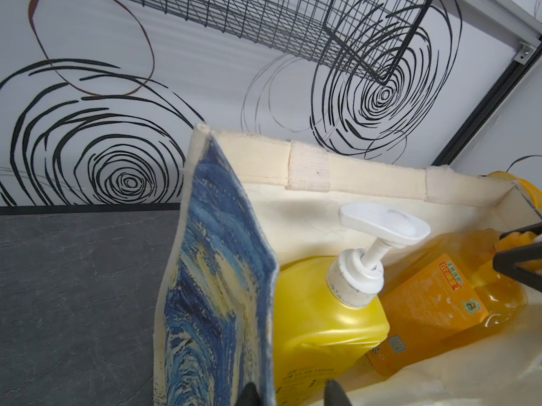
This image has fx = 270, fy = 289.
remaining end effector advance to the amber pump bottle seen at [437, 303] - 15.3 cm
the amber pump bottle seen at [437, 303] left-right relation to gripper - Right
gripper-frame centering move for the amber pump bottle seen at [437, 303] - Right by 14.9 cm; down by 9.0 cm
